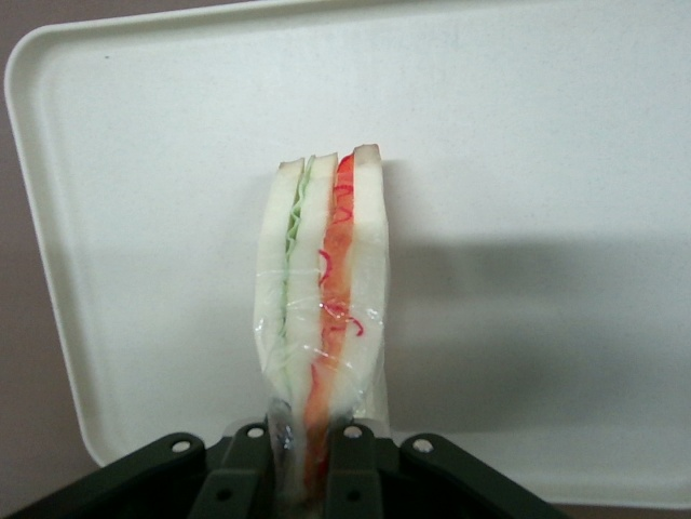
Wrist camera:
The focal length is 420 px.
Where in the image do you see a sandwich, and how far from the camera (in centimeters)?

x=322, y=293, 14.0 centimetres

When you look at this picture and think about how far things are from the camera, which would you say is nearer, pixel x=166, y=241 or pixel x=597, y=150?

Pixel x=597, y=150

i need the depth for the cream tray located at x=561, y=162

20.4 centimetres

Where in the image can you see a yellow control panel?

No yellow control panel in view

